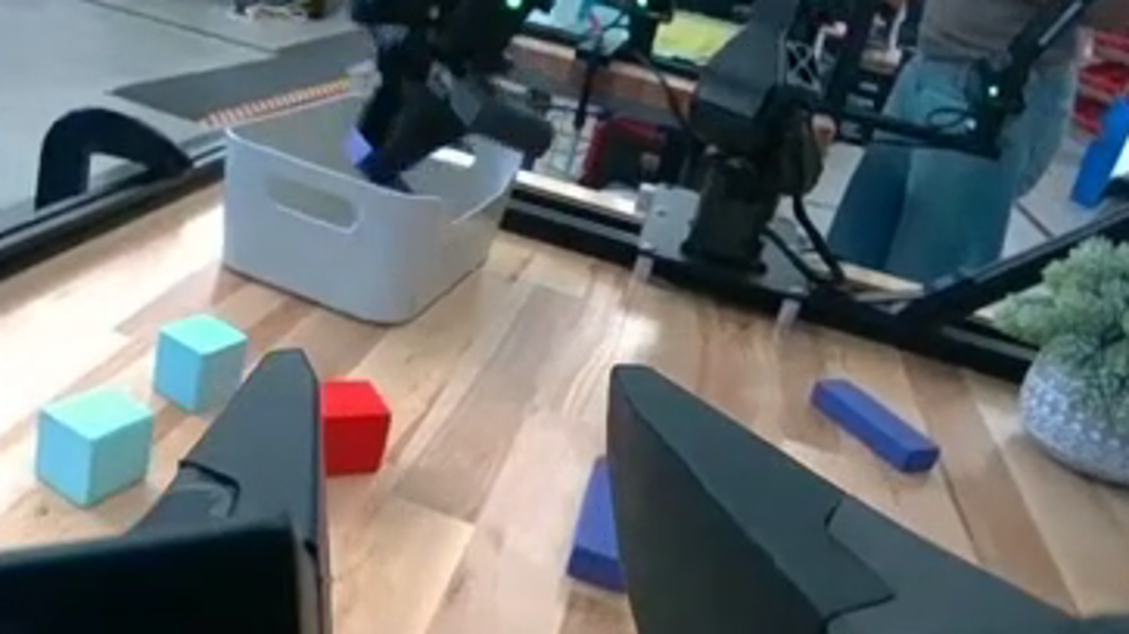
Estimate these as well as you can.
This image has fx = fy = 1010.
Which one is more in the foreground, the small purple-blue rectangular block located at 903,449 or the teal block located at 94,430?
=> The teal block.
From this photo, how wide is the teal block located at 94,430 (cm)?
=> 4.0 centimetres.
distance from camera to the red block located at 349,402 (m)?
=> 0.421 metres.
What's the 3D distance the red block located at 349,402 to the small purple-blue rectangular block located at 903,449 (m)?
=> 0.312 metres.
